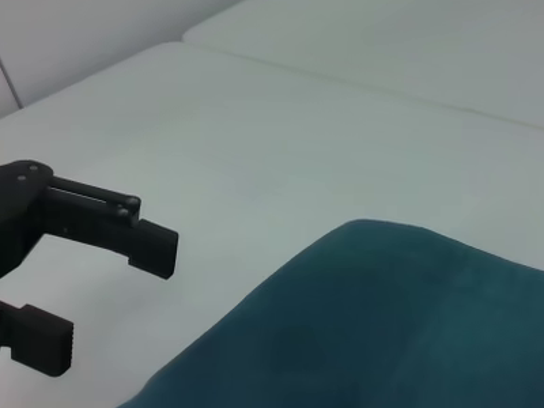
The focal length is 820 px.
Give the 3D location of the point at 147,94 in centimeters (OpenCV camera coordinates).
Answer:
(-11.7, -10.3, 77.9)

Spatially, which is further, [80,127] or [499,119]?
[80,127]

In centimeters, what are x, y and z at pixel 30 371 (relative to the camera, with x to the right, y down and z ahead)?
(-13.4, 9.3, 46.5)

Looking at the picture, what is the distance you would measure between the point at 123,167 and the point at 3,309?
0.370 m

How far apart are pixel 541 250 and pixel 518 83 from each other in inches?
7.99

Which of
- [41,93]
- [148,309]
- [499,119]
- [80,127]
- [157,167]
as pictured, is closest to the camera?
[148,309]

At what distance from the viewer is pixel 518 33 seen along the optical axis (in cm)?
66.9

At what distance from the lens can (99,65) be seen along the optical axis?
89.1cm

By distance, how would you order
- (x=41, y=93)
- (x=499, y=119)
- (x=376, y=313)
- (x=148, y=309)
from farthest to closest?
(x=41, y=93)
(x=499, y=119)
(x=148, y=309)
(x=376, y=313)

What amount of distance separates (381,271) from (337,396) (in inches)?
2.83

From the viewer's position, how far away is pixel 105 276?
1.730 feet

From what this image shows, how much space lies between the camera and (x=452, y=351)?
0.365 meters

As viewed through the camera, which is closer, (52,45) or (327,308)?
(327,308)

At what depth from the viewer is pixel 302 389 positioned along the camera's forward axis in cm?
35.7

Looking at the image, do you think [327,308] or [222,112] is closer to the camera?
[327,308]

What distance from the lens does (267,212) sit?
540 mm

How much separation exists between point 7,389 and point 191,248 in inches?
5.41

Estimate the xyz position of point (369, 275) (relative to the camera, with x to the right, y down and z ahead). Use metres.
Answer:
(0.047, 0.035, 0.399)

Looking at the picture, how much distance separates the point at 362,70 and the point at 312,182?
0.588ft

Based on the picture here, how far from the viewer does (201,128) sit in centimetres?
68.2

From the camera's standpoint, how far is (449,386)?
359 millimetres

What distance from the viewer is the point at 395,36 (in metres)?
0.739

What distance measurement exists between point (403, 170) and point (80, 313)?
222mm
